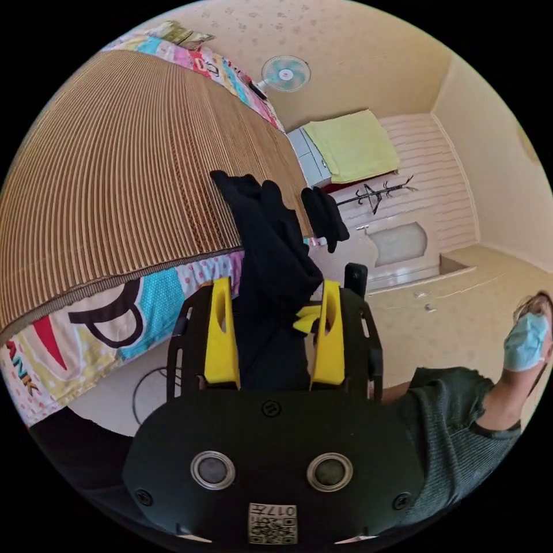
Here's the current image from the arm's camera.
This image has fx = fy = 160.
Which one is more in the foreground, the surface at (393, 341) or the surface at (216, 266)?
The surface at (216, 266) is the nearer one.
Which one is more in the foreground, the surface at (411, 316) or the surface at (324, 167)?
The surface at (411, 316) is the nearer one.
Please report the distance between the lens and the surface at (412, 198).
Somewhere near 2.02 m.
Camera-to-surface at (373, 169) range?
Roughly 1.88 m from the viewpoint.
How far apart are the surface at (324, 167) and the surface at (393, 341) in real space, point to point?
Somewhere around 2.40 m.
